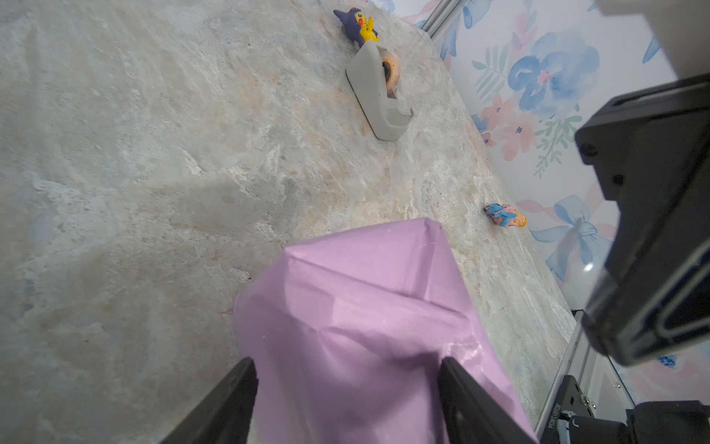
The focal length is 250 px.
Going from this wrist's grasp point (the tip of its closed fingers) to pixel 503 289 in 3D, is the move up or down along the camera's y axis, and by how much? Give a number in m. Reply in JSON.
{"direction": "down", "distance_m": 0.043}

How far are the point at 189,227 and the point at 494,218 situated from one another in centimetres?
46.8

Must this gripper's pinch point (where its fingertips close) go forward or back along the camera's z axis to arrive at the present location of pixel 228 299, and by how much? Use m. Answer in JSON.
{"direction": "forward", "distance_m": 0.087}

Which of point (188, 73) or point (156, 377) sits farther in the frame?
point (188, 73)

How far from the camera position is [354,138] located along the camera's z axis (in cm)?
32.5

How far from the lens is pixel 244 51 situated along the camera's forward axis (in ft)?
0.901

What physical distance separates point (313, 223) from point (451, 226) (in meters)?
0.235

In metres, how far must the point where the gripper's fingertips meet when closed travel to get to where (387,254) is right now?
0.044

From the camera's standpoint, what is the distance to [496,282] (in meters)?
0.397

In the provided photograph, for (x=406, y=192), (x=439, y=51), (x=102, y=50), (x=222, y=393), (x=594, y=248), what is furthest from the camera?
(x=439, y=51)

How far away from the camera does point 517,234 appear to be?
50.8cm

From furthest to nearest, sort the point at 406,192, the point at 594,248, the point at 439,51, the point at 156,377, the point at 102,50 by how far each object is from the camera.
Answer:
the point at 439,51 → the point at 594,248 → the point at 406,192 → the point at 102,50 → the point at 156,377

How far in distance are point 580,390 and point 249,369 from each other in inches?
21.94

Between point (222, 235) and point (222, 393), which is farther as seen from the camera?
point (222, 235)

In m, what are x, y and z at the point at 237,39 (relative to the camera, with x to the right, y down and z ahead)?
(-0.124, -0.195, 0.276)

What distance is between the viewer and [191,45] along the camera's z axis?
0.240 metres

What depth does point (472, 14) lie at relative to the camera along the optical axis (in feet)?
1.974

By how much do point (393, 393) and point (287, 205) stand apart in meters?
0.186

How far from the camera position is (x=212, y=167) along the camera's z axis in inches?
8.26

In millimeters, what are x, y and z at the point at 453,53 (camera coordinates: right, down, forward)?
(272, -425, 648)

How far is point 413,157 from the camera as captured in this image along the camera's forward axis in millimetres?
392

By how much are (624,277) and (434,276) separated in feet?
0.189

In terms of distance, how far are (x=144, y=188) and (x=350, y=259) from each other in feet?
0.577

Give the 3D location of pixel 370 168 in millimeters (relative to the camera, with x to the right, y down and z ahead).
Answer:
(27, -71, 322)

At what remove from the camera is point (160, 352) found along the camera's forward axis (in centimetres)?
15.2

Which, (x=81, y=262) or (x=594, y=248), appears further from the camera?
(x=594, y=248)

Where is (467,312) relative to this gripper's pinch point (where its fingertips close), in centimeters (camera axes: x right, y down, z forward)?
(5.0, -1.8, 0.9)
